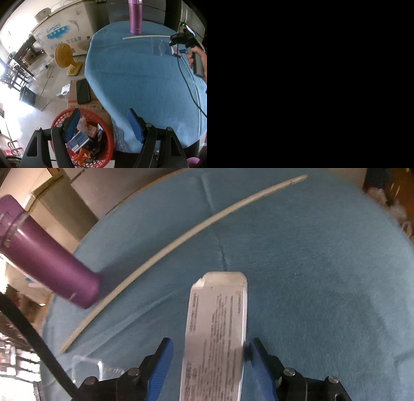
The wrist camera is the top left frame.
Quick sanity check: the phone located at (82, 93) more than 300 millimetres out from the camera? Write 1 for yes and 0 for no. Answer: 1
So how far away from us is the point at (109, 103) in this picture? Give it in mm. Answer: 188 millimetres
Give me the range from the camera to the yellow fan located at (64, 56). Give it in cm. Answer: 84.5 centimetres
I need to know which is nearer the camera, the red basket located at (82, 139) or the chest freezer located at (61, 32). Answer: The red basket
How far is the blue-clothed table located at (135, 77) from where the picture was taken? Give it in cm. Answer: 20.1 centimetres
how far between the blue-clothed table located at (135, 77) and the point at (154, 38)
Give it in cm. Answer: 28.9 centimetres
